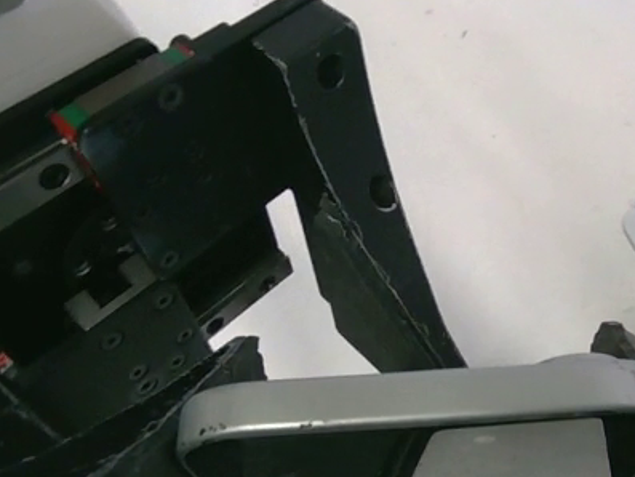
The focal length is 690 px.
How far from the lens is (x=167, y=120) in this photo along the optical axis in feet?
0.492

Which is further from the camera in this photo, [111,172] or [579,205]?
[579,205]

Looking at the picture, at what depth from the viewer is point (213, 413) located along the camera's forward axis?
0.101 m

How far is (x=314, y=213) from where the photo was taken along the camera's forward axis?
178 mm

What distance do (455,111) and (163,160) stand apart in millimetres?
326

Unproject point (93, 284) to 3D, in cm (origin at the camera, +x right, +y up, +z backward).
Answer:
(-4.9, -1.0, -16.5)

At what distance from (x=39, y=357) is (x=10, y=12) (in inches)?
2.81

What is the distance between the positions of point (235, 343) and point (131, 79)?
0.188ft

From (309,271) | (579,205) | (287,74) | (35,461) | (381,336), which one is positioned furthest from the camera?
(309,271)

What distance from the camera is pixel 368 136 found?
0.533 ft

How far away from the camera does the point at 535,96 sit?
0.432 m

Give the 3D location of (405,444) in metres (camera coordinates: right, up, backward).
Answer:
(0.013, -0.029, -0.097)

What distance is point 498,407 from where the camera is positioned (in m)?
0.091

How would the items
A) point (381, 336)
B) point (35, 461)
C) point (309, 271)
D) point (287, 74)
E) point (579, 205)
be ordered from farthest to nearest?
point (309, 271), point (579, 205), point (381, 336), point (287, 74), point (35, 461)

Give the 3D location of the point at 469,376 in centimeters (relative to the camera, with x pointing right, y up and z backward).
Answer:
(2.1, -1.9, -9.5)

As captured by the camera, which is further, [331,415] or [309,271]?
[309,271]

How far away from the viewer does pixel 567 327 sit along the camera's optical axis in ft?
1.187

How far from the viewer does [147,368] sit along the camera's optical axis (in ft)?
0.589

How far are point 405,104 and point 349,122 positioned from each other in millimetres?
319

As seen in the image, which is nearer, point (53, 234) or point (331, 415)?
point (331, 415)

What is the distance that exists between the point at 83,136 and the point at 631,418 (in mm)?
111

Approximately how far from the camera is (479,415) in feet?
0.301

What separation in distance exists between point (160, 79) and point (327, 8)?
3.8 cm
